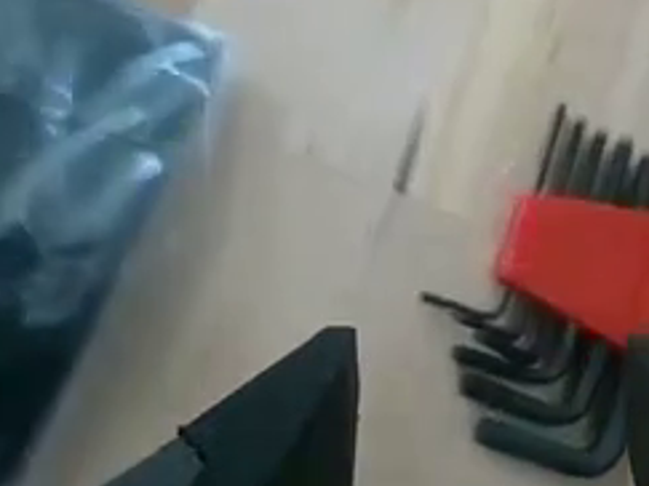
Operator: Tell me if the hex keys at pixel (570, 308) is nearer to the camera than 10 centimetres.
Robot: Nope.
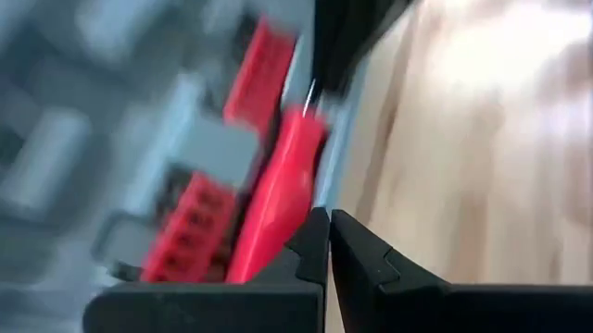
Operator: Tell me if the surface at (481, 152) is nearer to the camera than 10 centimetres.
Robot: Nope.
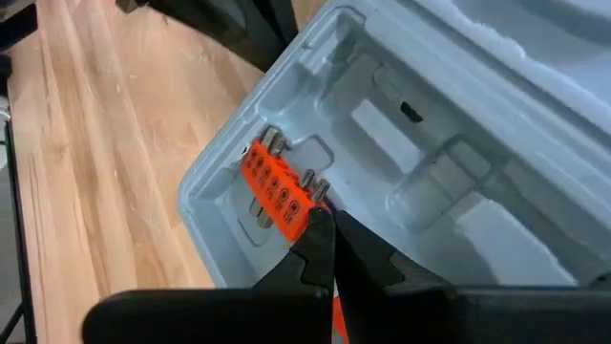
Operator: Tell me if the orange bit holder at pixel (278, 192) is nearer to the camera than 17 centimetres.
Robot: Yep.
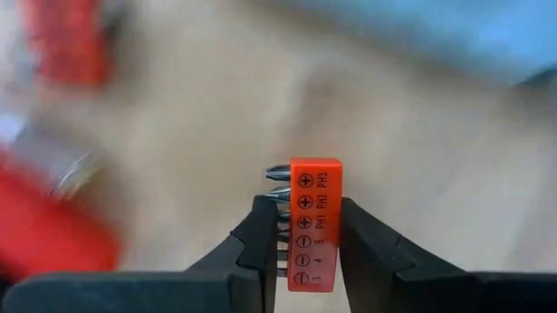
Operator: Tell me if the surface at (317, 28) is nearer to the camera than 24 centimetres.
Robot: Yep.
